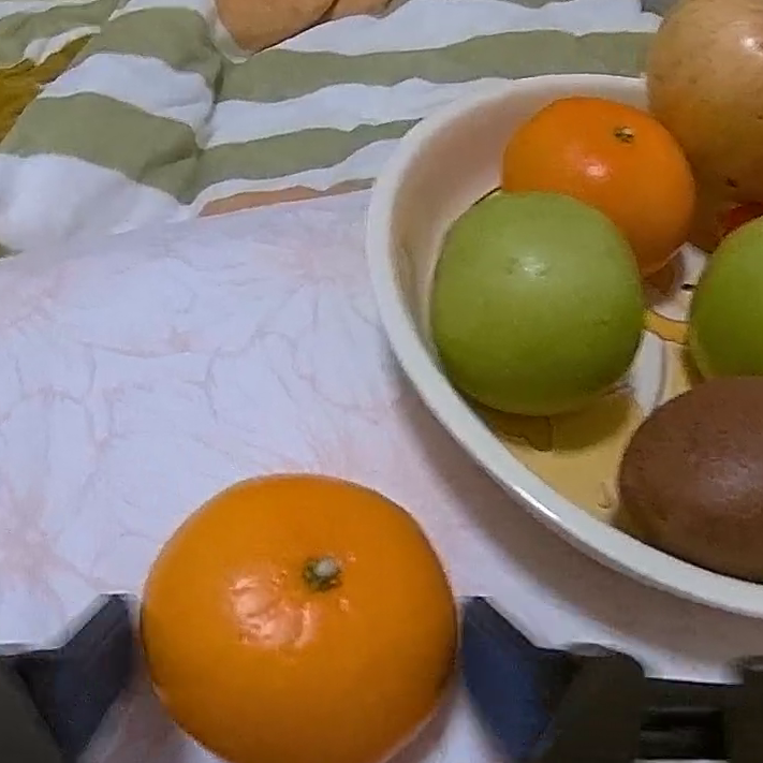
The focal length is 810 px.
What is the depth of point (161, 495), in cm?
19.2
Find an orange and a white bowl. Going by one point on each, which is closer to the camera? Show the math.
Orange: at (301, 626), depth: about 11.4 cm
White bowl: at (443, 165), depth: about 22.6 cm
Comparison: 11.4 < 22.6
Closer to the camera: orange
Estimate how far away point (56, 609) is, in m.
0.174
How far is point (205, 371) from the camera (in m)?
0.213
